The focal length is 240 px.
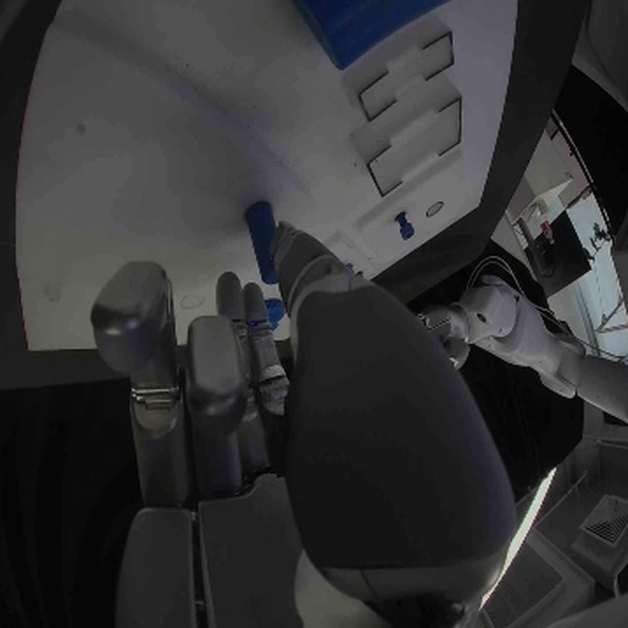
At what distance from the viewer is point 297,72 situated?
8.4 centimetres

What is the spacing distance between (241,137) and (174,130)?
29mm

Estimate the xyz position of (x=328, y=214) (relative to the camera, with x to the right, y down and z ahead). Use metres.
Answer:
(0.012, -0.063, 0.183)

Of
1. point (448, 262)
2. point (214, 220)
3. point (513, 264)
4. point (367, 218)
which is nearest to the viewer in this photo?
point (214, 220)

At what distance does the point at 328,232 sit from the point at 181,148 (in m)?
0.139

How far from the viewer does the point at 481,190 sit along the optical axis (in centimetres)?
25.2

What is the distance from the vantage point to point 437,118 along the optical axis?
4.30 inches

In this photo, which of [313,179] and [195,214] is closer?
[195,214]

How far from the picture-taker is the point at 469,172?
0.202m

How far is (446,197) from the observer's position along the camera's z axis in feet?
0.732

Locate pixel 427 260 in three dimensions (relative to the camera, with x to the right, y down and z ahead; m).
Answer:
(0.214, -0.084, 0.415)

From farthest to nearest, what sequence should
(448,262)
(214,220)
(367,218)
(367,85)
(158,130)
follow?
(448,262)
(367,218)
(214,220)
(367,85)
(158,130)

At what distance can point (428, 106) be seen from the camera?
102 millimetres

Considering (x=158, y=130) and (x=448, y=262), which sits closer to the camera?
(x=158, y=130)

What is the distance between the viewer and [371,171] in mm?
130

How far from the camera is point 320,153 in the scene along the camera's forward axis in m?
0.129

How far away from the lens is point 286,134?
0.357 feet

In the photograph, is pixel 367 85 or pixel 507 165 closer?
pixel 367 85

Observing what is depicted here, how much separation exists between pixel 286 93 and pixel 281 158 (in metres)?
0.033

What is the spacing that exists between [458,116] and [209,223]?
0.155 m

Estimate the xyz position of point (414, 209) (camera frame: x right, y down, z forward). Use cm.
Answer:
(10.1, -8.5, 21.7)

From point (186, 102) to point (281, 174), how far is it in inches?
2.34
